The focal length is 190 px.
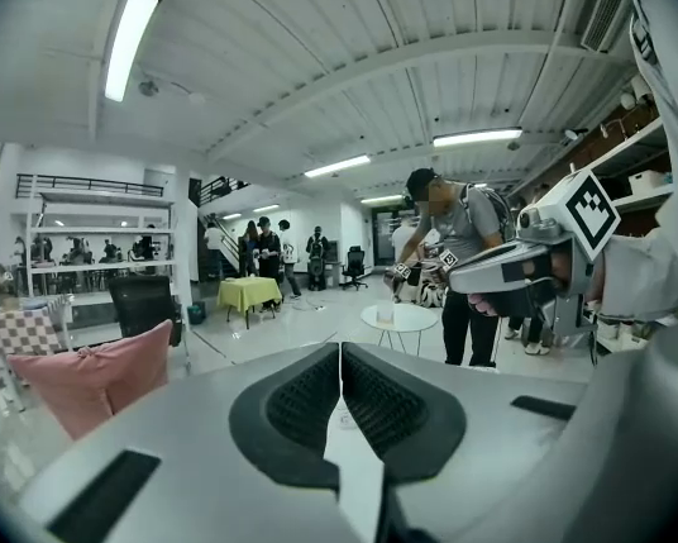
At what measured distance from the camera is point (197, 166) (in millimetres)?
2799

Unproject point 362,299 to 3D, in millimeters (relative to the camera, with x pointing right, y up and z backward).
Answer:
(527, -636, -4339)

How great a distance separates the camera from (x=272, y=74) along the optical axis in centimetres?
137.1

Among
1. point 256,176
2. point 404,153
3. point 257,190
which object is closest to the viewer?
point 404,153

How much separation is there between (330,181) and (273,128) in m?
2.70

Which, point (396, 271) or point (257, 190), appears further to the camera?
point (257, 190)

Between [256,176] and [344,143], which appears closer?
[344,143]

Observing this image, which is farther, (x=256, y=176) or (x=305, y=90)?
(x=256, y=176)

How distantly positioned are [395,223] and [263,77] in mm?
4788

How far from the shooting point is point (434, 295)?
11.594 feet

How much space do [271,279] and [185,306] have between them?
1532mm

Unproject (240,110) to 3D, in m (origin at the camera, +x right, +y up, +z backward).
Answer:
(-1.343, 2.129, -1.891)

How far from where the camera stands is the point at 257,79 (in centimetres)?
140.2

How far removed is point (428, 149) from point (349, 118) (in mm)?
1744

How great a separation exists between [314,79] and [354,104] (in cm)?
68.9

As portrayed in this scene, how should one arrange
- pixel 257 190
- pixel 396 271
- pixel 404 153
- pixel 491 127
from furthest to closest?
pixel 257 190, pixel 404 153, pixel 491 127, pixel 396 271

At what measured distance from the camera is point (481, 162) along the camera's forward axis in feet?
11.58

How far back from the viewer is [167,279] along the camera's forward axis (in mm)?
1242

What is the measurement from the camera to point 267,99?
1767mm

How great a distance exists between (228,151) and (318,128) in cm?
157.0

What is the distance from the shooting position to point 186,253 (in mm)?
2752

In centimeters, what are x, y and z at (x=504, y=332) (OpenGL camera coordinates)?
(224.9, -89.6, -213.9)

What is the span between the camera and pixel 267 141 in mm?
2768
